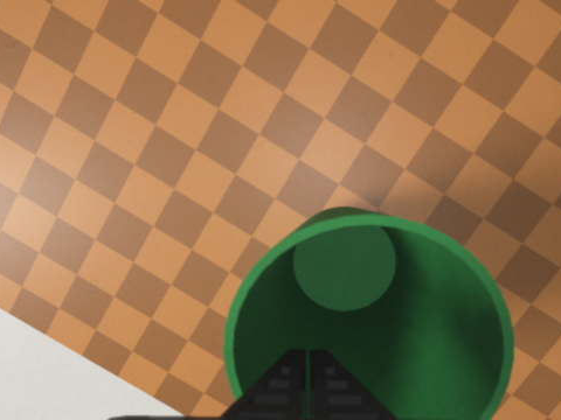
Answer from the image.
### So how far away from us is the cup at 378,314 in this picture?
19.0 cm.

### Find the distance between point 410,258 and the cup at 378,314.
3.8 cm.

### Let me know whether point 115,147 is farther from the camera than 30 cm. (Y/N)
N.

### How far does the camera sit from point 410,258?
17.1 cm.

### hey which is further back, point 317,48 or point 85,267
Point 85,267.

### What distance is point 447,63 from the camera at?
18.1 cm.

